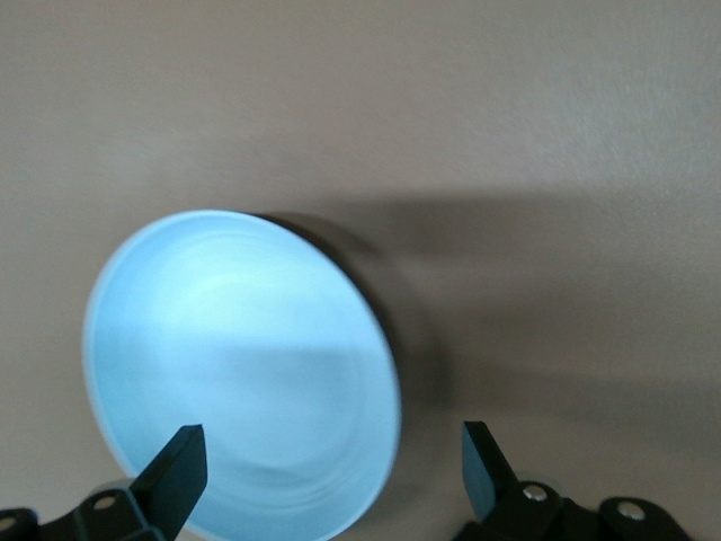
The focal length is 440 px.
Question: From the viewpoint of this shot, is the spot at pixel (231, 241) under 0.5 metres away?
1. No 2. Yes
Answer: 2

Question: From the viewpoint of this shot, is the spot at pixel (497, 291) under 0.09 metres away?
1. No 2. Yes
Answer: 1

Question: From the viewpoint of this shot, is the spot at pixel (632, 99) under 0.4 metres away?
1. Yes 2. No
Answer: 1

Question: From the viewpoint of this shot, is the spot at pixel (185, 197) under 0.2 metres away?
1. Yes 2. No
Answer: 2

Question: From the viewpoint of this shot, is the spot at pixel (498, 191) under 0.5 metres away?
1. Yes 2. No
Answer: 1

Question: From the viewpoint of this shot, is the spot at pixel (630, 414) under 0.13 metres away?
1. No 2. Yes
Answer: 1

